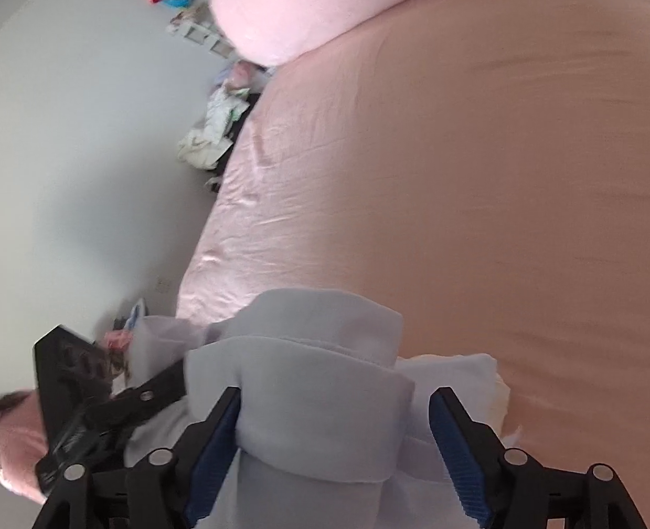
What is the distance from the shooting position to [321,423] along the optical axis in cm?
9.8

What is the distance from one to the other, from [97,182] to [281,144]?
63.37 inches

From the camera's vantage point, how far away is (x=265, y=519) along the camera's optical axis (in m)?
0.087

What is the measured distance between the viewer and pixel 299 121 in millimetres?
651

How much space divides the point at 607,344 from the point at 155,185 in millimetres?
2197

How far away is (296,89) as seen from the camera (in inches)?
29.57

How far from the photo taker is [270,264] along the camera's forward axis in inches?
20.28

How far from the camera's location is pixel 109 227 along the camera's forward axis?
5.402 ft

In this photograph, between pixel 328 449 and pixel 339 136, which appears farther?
pixel 339 136

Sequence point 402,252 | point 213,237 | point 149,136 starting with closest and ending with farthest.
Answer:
point 402,252 < point 213,237 < point 149,136

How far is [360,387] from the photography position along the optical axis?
4.02 inches

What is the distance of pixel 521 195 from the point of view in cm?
24.6

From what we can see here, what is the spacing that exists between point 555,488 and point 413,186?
1.073 ft

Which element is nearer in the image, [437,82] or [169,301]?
[437,82]

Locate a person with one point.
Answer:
(1,445)

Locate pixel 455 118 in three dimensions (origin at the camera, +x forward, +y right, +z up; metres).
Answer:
(0.333, 0.147, 0.174)

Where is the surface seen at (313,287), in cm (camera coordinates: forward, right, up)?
(41.4, -1.5, -2.9)

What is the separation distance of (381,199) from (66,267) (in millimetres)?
1896
